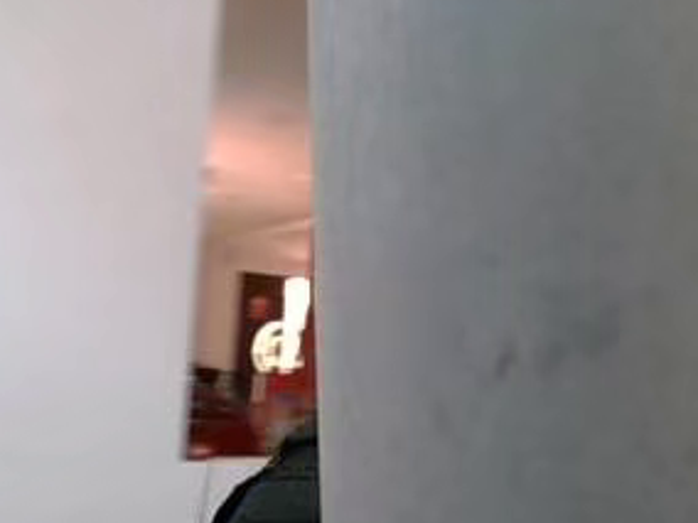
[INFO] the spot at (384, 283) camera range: 57 mm
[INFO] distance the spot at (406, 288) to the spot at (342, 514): 15 mm
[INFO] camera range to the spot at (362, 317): 58 mm
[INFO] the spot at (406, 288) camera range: 56 mm
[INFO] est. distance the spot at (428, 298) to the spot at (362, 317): 5 mm
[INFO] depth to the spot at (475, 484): 53 mm
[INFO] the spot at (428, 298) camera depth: 55 mm
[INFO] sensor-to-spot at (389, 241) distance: 57 mm
